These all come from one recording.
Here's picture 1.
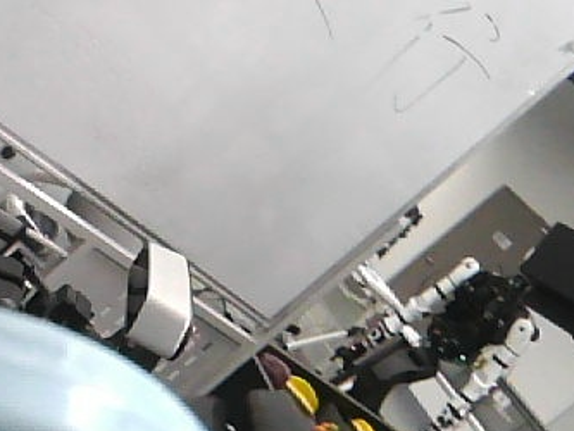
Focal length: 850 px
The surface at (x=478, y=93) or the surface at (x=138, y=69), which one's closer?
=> The surface at (x=138, y=69).
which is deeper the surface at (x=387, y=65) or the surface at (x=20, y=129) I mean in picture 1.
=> The surface at (x=387, y=65).
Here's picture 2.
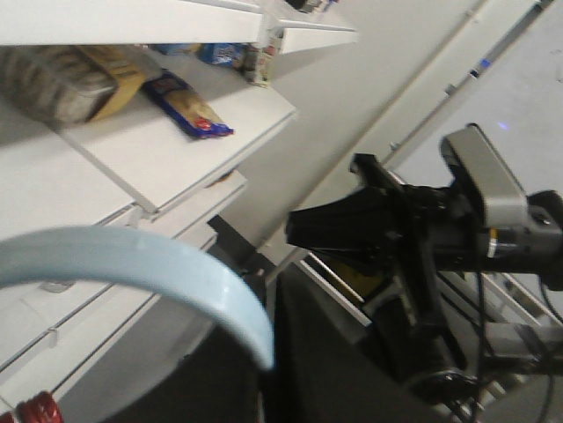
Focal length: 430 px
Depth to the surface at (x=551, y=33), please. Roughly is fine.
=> 3 feet.
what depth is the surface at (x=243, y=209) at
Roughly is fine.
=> 6 feet.
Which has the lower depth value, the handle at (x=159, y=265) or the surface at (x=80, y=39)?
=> The handle at (x=159, y=265).
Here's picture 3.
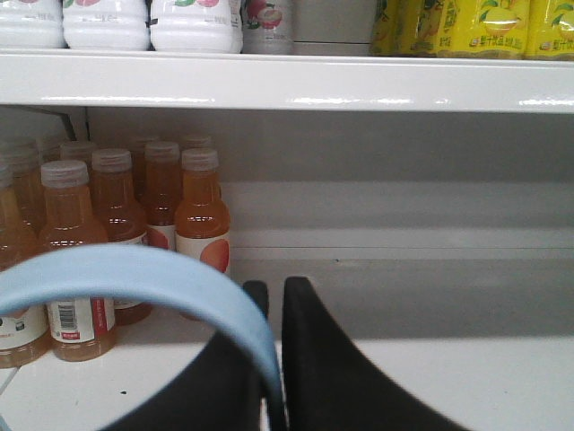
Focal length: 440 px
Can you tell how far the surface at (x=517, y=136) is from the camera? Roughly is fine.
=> 2 feet.
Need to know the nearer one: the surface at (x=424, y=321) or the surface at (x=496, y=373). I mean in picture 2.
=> The surface at (x=424, y=321).
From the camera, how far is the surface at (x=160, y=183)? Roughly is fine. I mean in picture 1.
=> 4 feet.
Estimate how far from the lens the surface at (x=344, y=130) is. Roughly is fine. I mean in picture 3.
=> 2 feet.
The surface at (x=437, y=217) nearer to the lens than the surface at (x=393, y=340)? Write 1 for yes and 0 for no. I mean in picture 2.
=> 1
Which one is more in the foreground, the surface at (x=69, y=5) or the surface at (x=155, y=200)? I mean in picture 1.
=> The surface at (x=69, y=5).
